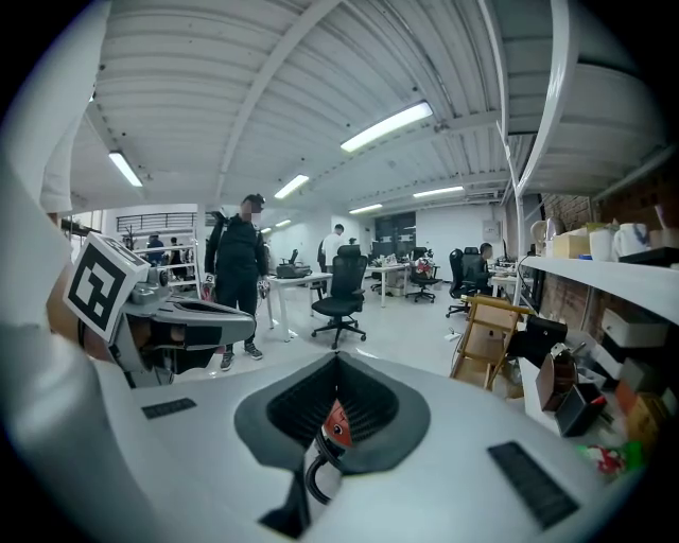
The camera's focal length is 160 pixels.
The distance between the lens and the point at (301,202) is 493.4 centimetres.
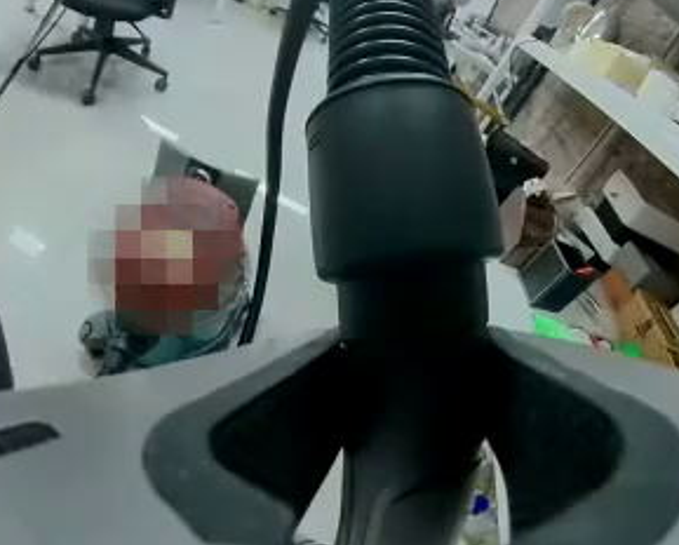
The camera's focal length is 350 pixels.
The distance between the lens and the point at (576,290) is 60.6 centimetres.
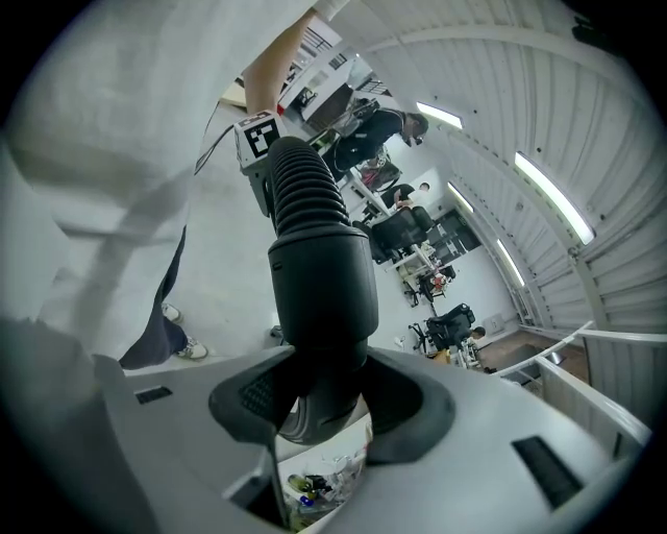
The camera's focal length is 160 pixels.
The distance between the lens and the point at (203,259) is 82.2 centimetres.
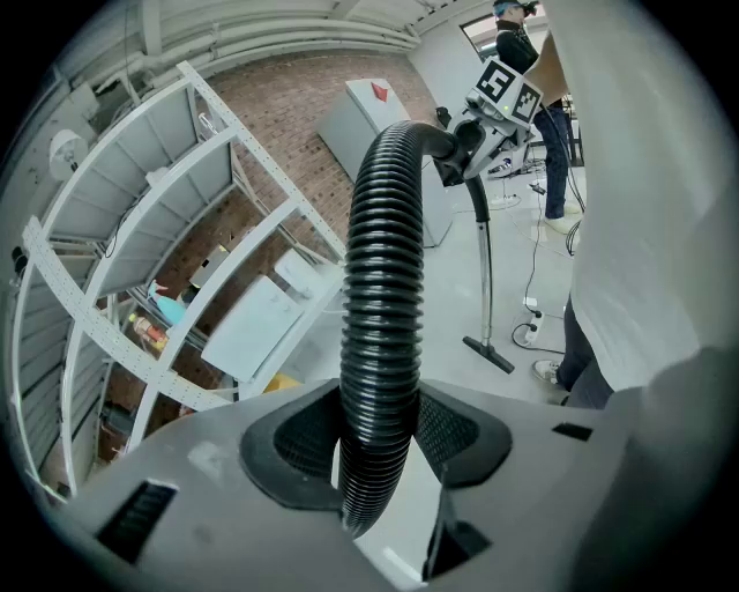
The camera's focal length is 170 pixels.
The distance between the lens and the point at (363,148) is 115.1 centimetres.
